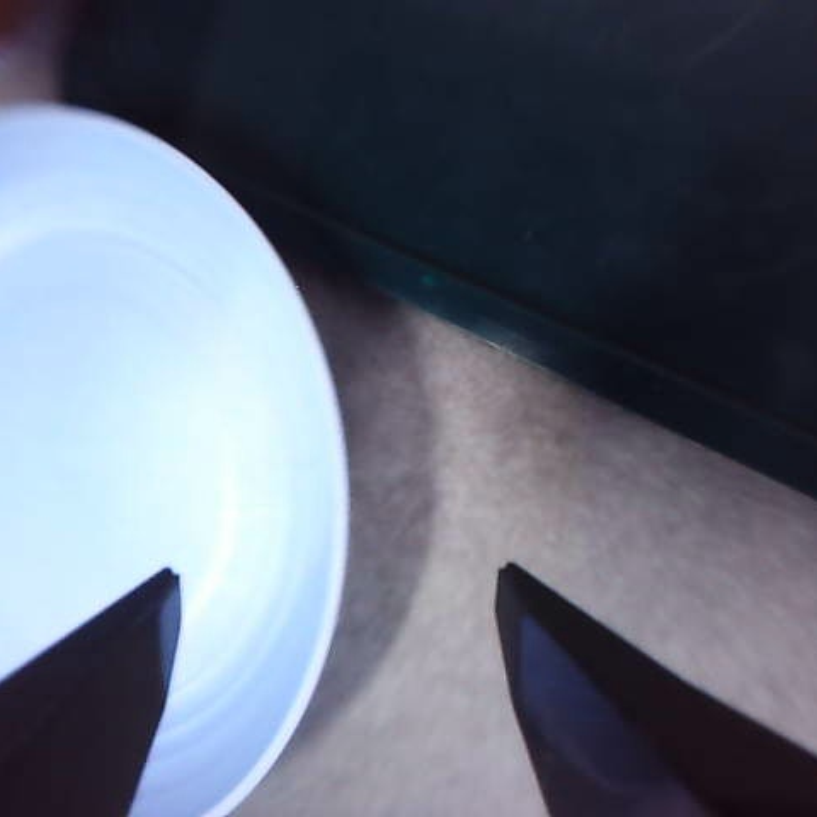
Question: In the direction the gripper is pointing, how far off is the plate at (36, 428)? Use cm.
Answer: Looks like 11.3 centimeters.

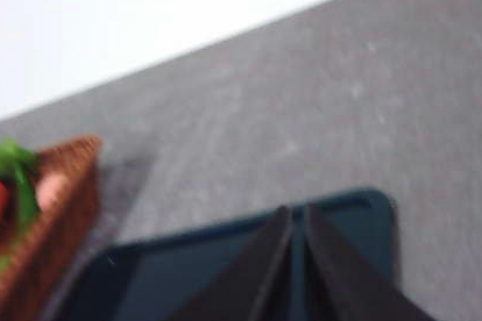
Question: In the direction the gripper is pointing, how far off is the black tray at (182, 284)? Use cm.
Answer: Looks like 19.6 centimeters.

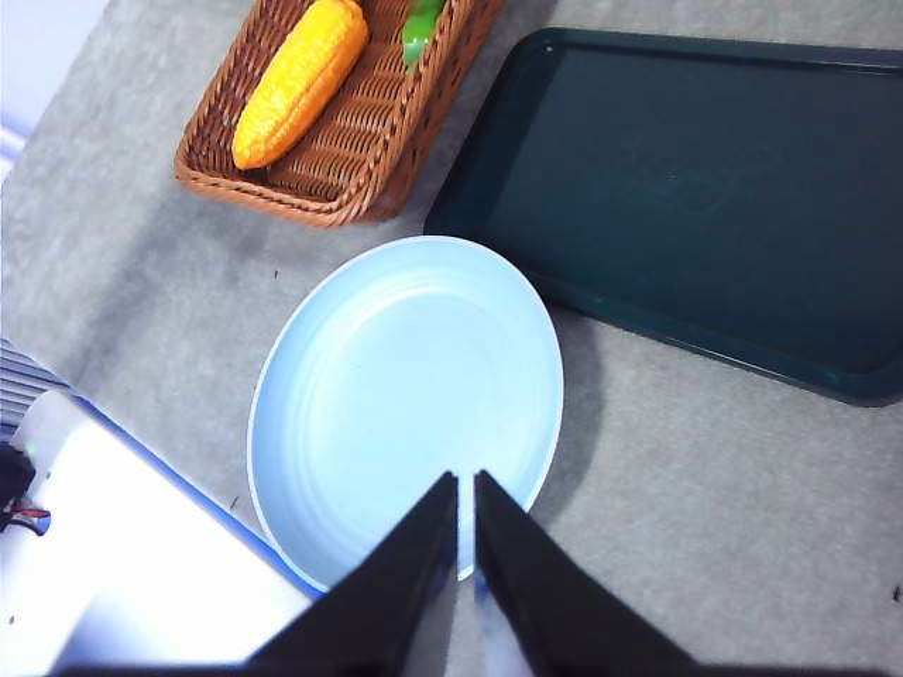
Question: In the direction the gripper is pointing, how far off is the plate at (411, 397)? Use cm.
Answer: Looks like 22.4 centimeters.

